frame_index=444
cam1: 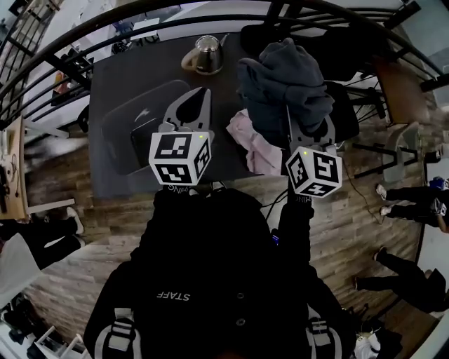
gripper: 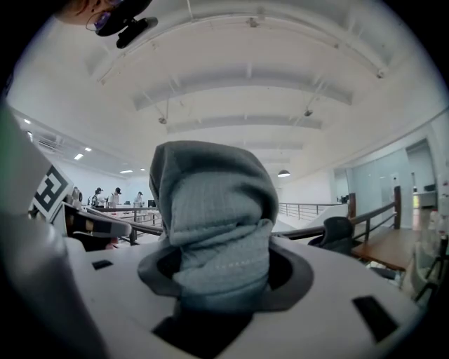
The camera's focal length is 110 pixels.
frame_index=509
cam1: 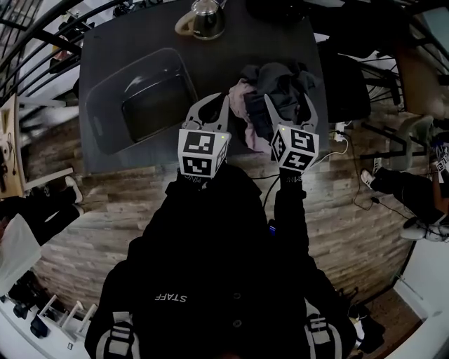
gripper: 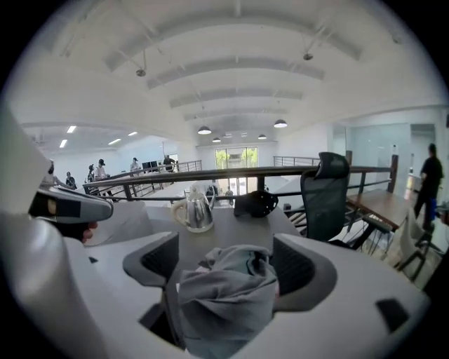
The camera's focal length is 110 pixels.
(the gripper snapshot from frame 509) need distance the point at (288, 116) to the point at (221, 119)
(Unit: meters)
3.71 meters
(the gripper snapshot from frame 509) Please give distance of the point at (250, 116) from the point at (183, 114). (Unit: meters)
3.52 meters
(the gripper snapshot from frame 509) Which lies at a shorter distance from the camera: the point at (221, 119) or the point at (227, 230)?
The point at (227, 230)
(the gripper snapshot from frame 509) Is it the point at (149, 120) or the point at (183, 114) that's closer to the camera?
The point at (149, 120)
